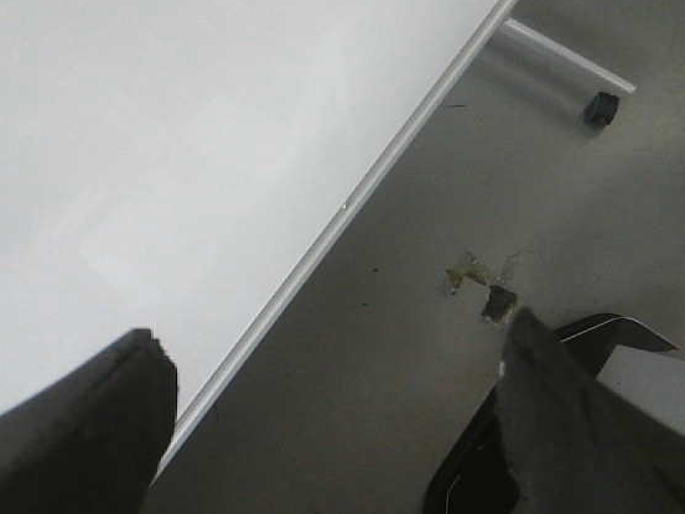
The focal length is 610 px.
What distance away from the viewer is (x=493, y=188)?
115.8cm

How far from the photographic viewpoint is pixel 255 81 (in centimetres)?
37.7

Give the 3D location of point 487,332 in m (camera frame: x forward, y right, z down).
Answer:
(1.095, 0.259, 0.135)

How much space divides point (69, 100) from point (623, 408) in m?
0.30

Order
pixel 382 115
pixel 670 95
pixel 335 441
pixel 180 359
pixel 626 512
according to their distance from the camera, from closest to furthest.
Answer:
pixel 626 512 < pixel 180 359 < pixel 382 115 < pixel 335 441 < pixel 670 95

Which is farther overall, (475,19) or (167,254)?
(475,19)

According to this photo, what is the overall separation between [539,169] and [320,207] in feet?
2.68

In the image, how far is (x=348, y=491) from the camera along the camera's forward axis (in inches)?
41.01

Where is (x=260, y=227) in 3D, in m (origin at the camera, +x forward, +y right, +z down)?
(0.424, -0.057, -0.021)

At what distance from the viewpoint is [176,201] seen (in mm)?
369

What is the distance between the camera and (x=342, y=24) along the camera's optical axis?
40.8cm

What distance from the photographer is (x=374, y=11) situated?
423 mm

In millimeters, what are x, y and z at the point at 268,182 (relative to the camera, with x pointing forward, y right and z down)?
(414, -51, -51)

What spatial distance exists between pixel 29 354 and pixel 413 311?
82.9 centimetres

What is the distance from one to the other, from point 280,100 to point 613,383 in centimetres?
65.8

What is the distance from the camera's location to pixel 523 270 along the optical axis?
111.7 cm

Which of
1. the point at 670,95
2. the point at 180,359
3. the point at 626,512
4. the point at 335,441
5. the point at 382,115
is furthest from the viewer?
the point at 670,95

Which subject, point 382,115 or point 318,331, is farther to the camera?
point 318,331

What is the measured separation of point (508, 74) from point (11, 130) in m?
1.09

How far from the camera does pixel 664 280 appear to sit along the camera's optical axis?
109.8 centimetres

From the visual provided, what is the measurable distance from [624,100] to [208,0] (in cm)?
106.9

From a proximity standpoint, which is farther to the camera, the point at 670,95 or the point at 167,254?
the point at 670,95

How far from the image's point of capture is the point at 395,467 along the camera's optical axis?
1048 millimetres
